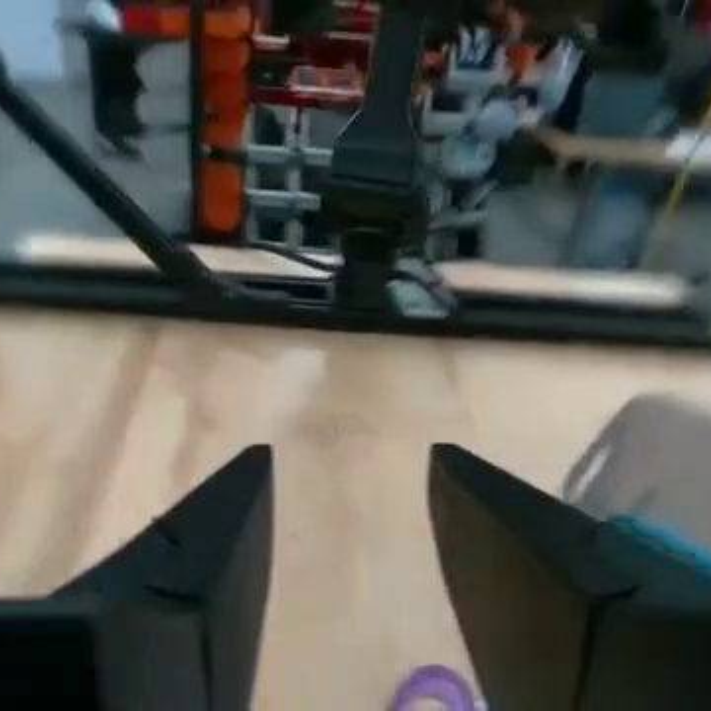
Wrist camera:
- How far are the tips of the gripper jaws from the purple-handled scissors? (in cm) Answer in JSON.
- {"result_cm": 23.1}
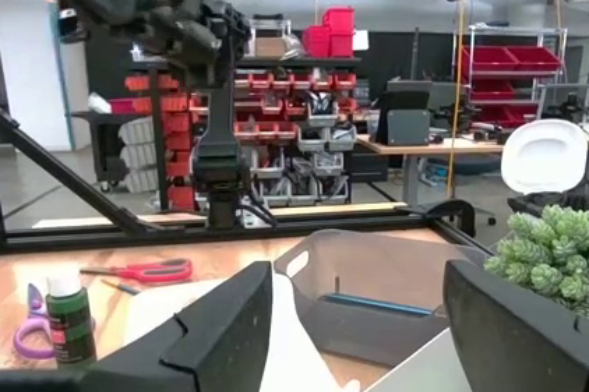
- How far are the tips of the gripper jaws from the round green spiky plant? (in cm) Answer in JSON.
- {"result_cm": 33.8}
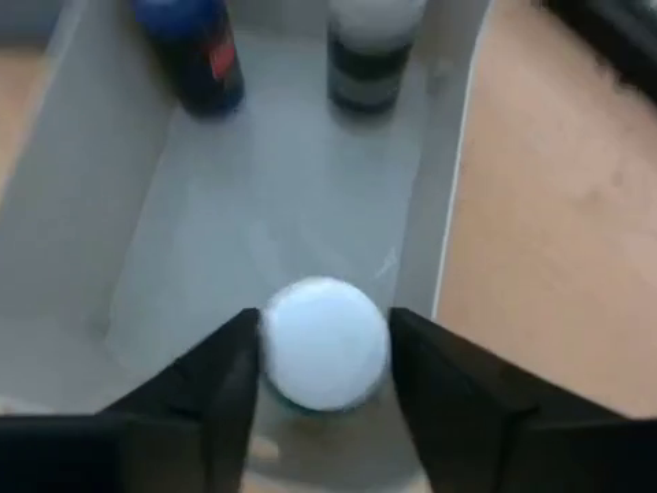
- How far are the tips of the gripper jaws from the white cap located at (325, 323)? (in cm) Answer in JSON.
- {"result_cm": 1.6}
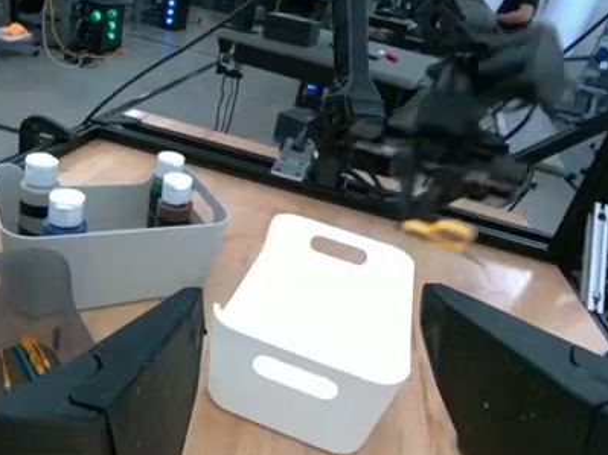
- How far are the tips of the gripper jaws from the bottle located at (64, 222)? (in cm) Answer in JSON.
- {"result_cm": 31.9}
